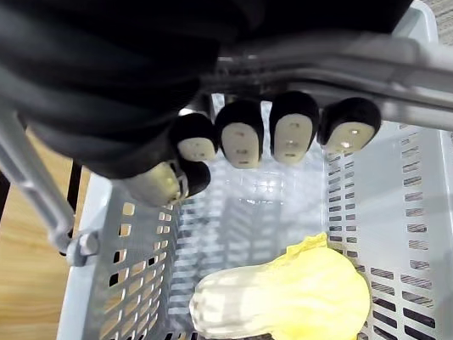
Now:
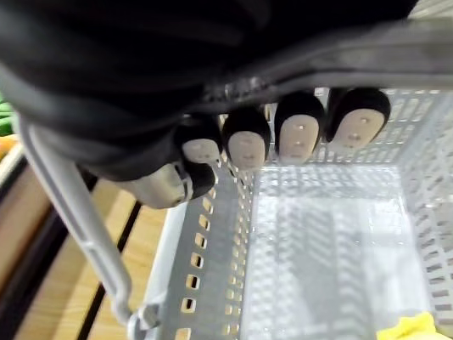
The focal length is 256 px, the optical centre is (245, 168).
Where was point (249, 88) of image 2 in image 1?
moved
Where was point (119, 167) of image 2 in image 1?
on the gripper
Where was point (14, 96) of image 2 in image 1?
on the gripper
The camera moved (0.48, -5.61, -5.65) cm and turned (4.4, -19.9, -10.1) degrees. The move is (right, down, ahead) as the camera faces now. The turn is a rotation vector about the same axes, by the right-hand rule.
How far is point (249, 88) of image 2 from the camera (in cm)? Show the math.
Same point in image 1: it moved, so can't triangulate
Estimated depth ≈ 7.8 cm
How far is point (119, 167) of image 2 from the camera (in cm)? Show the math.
Same point in image 1: it moves with the camera, so can't triangulate
Estimated depth ≈ 7.3 cm
